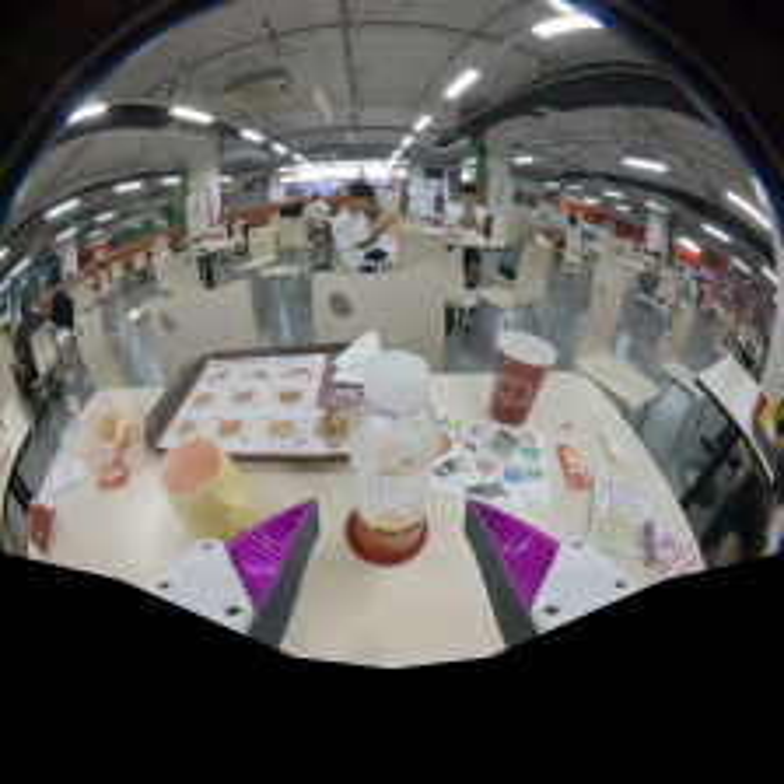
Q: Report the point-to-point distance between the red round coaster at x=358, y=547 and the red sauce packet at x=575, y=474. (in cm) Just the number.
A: 30
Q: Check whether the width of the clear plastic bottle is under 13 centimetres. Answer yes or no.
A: yes
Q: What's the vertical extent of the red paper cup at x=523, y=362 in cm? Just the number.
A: 12
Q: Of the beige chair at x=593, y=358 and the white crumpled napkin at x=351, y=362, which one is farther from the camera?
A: beige chair
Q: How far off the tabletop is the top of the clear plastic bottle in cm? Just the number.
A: 21
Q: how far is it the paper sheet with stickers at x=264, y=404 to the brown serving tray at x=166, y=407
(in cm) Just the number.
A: 19
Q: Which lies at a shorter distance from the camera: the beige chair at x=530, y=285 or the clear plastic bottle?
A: clear plastic bottle
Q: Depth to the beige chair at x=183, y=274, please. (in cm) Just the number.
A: 169
